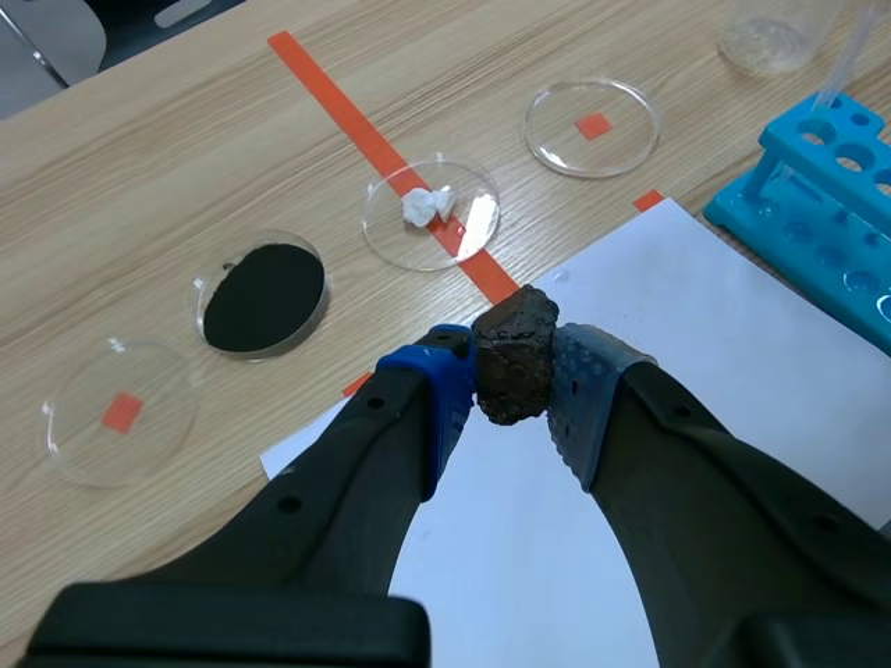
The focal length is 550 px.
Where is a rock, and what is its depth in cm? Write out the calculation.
Pixel: (515, 333)
Edge pixels: (478, 351), (552, 358)
Apparent span = √((552 − 478)² + (358 − 351)²) = 74 px
Actual span ≈ 1.9 cm
Distance = focal length × actual span ÷ apparent span = 550 × 1.9 ÷ 74 = 14.1 cm
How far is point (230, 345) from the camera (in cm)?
32.7
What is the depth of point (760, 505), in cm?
7.6
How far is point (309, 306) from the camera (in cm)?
33.3
